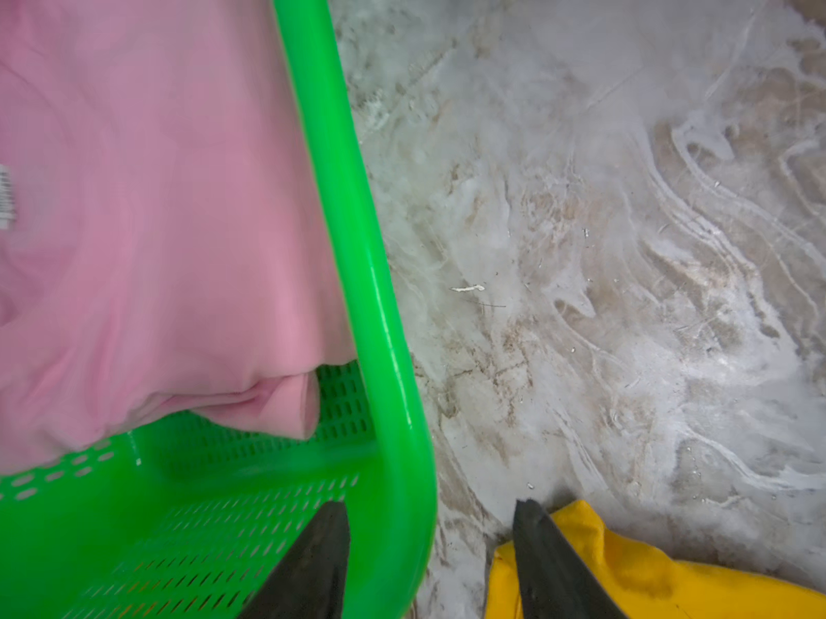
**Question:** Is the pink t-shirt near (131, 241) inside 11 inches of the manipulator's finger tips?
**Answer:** yep

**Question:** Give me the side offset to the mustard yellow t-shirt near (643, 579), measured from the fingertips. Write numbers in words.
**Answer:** four inches right

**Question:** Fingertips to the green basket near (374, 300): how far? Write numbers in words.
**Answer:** two inches

